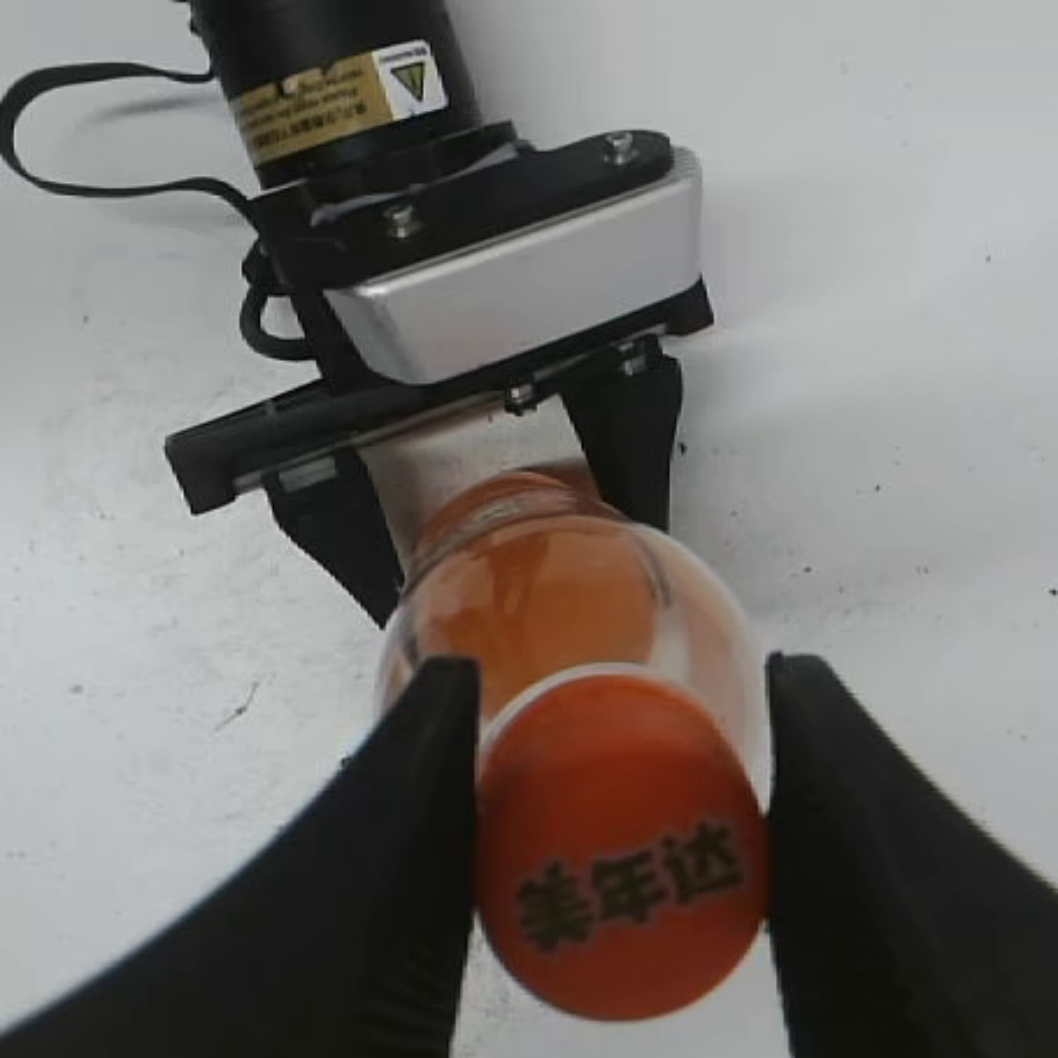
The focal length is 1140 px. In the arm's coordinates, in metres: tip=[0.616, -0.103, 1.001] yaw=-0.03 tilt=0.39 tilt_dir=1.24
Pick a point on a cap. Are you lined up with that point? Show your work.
Cap: pixel (622, 849)
Going straight down, the gripper lands at: (627, 753)
Error right in the image ≈ -0.003 m
Error up in the image ≈ -0.006 m
Image right, in the arm's axes = (cos(yaw), sin(yaw)) = (cos(-0.03), sin(-0.03)) = (1.000, -0.030)
Image up, in the arm's axes = (-sin(yaw), cos(yaw)) = (0.030, 1.000)
Move = error right × image right + error up × image up = -0.003 × (1.000, -0.030) + (-0.006) × (0.030, 1.000) = (-0.003, -0.006) m
Target = tip + move = (0.616, -0.103) + (-0.003, -0.006) = (0.613, -0.109) m
Distance to move = √((-0.003)² + (-0.006)²) = 0.007 m
Lined up (within 0.02 m)? 0.007 < 0.02, so yes
